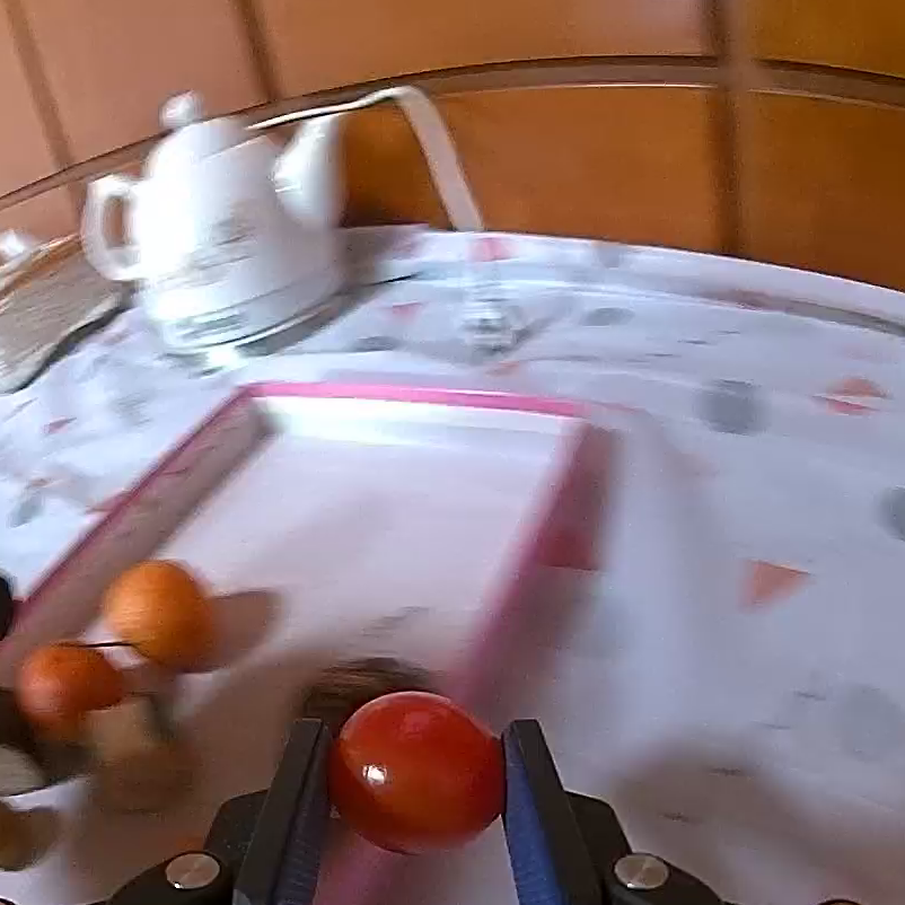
The depth of the small red tomato at pixel 413,771 relative to the pink-rimmed tray at pixel 344,521, from the camera's perspective: closer.
the on-screen vertical direction for getting the small red tomato at pixel 413,771 to the pink-rimmed tray at pixel 344,521 is up
